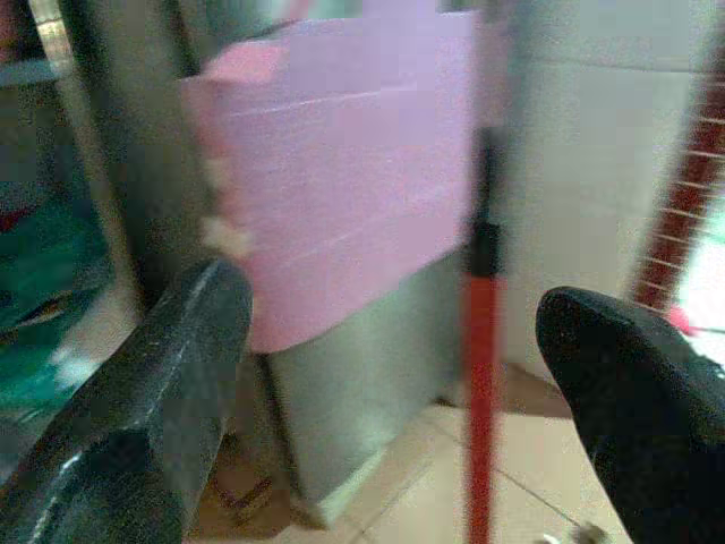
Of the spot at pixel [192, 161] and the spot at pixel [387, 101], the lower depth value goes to the spot at pixel [192, 161].
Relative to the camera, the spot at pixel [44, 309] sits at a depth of 686 mm.
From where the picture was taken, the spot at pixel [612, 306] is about 83 mm away.
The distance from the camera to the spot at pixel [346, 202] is 601 mm.
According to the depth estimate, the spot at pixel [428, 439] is 1025 mm from the camera.
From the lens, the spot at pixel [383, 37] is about 557 mm away.
